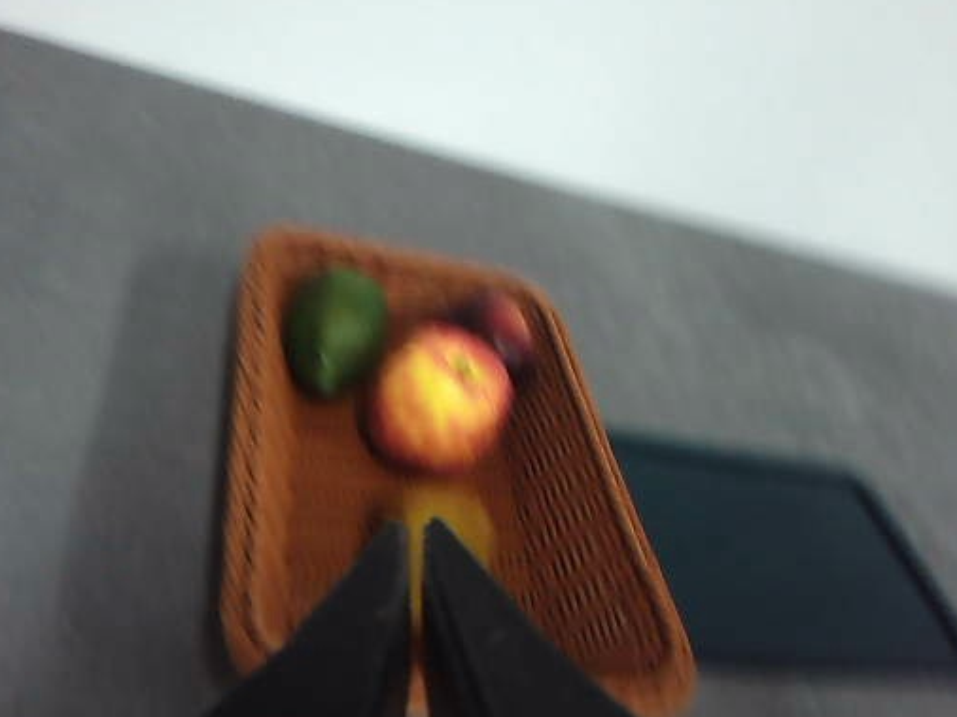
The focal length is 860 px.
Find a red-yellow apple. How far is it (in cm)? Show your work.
Position in the image: (439, 394)
Endpoints: (406, 467), (472, 337)
Apparent size = √((472 - 406)² + (467 - 337)²) = 146 px
Physical size ≈ 7.5 cm
Distance = focal length · physical size / apparent size = 860 · 7.5 / 146 = 44.2 cm
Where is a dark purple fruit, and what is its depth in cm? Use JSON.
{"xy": [504, 322], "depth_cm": 47.6}
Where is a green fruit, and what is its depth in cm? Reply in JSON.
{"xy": [335, 330], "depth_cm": 44.7}
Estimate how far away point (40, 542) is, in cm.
36.2
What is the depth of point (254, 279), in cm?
44.6
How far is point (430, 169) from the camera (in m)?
0.751
